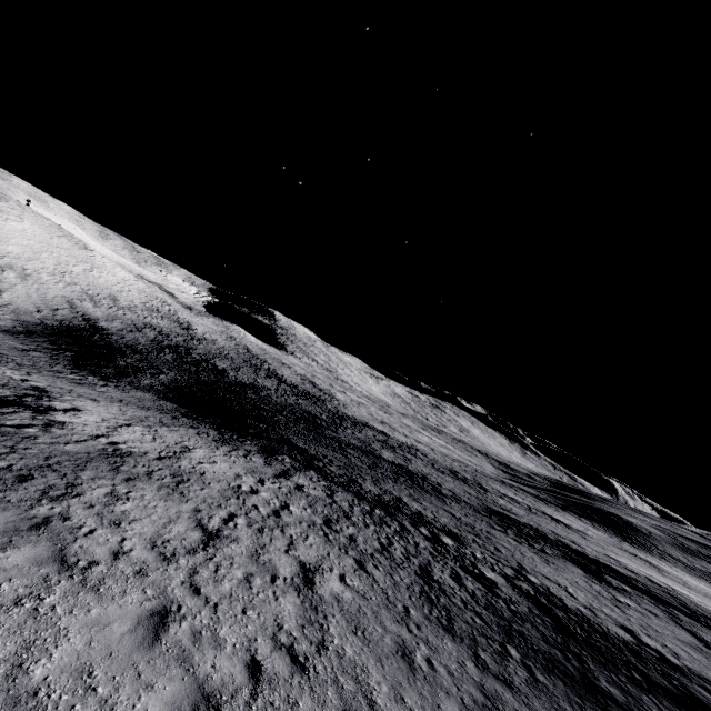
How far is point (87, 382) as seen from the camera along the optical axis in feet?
115

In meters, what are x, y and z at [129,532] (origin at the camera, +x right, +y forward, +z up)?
(-5.86, 9.22, -4.59)

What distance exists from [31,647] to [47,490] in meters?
5.69

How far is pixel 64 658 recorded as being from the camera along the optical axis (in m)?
5.29

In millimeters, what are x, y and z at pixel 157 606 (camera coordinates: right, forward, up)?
(-3953, 7086, -4993)

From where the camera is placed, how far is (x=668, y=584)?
95.4ft

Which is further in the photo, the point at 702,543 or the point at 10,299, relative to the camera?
the point at 702,543

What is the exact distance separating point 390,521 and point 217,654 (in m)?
14.8

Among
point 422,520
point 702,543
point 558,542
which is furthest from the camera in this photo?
point 702,543

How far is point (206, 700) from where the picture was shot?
5578 millimetres

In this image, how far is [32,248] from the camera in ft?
256

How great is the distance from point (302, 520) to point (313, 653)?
25.5 ft

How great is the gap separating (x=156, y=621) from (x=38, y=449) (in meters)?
9.03

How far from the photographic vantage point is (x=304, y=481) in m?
22.1

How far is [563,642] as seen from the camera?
41.3ft

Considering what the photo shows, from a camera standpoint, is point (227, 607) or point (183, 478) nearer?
point (227, 607)

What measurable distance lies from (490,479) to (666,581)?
34489 mm

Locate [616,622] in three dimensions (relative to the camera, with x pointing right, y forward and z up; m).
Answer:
(11.81, 16.11, -12.11)

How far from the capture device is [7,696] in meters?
4.51

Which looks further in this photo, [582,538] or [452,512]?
[582,538]

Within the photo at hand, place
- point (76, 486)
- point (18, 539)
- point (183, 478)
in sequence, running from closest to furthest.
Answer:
point (18, 539) → point (76, 486) → point (183, 478)

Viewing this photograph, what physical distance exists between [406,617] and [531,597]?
8734 mm

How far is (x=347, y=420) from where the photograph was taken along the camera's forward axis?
69.6 metres
